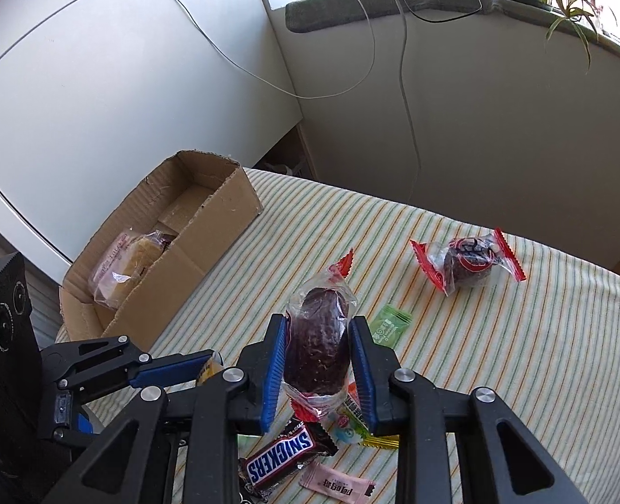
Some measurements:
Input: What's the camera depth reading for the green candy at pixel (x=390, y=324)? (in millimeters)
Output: 188
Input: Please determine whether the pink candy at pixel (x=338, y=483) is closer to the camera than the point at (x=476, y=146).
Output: Yes
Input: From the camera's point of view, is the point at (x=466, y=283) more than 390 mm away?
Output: No
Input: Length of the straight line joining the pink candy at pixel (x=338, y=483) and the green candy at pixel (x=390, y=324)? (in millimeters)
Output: 122
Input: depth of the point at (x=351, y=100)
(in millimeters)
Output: 543
